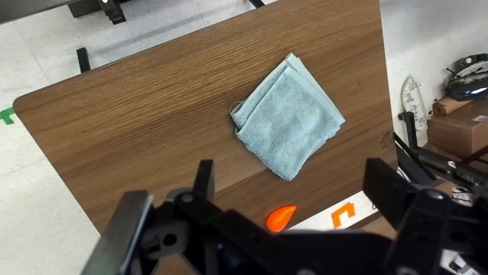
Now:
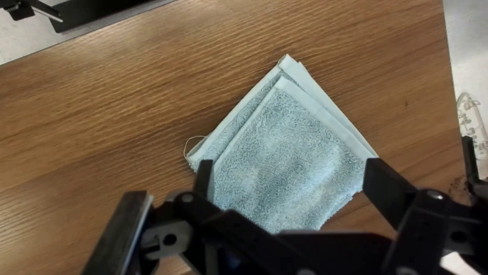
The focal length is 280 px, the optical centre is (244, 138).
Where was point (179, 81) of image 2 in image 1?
[228, 67]
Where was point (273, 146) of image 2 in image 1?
[281, 108]
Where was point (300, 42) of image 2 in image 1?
[298, 45]
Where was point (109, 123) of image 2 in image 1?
[186, 93]
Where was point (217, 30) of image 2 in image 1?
[251, 37]
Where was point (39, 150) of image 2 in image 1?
[143, 109]
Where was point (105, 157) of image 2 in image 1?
[182, 114]
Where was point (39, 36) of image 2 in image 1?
[55, 19]
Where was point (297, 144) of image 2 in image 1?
[295, 107]
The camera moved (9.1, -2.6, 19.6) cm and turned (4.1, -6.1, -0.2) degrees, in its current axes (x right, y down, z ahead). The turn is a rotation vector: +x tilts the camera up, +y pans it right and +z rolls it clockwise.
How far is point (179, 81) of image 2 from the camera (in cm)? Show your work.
In image 1: (228, 67)
Lens distortion: small
Corrected for the turn = (228, 67) rotated by (-4.1, 6.1, 0.2) degrees = (258, 88)
Shift in x = 258 - 179 = 79 px
Pixels from centre = 258 - 244 = 14 px
Depth = (focal length * move right - pixels from centre * move ahead) / shift = (280 * 9.1 - 14 * 19.6) / 79 = (2548 - 274.4) / 79 = 2273.6 / 79 = 28.8 cm
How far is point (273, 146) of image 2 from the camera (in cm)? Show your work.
In image 1: (281, 108)
Lens distortion: small
Corrected for the turn = (281, 108) rotated by (-4.1, 6.1, 0.2) degrees = (312, 128)
Shift in x = 312 - 273 = 39 px
Pixels from centre = 312 - 244 = 68 px
Depth = (focal length * move right - pixels from centre * move ahead) / shift = (280 * 9.1 - 68 * 19.6) / 39 = (2548 - 1332.8) / 39 = 1215.2 / 39 = 31.2 cm
